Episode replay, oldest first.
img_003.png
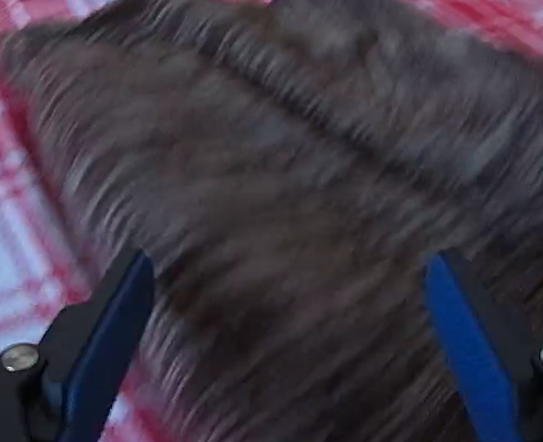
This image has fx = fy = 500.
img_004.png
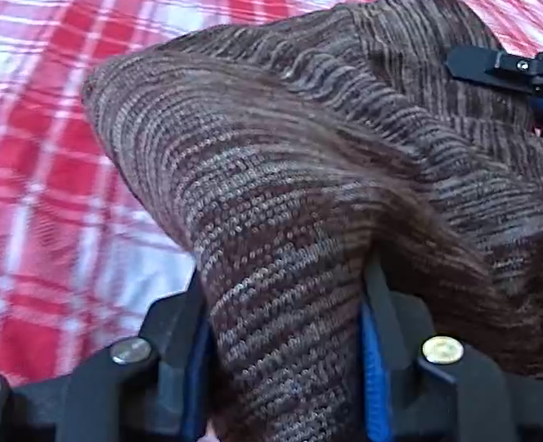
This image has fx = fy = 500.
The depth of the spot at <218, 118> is 12.4 centimeters.
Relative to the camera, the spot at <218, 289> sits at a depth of 9.7 centimeters.
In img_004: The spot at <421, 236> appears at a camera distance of 12.4 centimeters.
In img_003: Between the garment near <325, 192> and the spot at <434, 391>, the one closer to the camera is the spot at <434, 391>.
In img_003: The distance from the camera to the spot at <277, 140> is 18.4 centimeters.
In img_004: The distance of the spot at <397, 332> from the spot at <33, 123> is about 31.0 centimeters.
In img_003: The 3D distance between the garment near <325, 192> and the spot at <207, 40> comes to 9.9 centimeters.
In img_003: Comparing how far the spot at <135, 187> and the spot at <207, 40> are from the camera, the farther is the spot at <207, 40>.
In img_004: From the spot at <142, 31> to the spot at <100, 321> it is 31.5 centimeters.
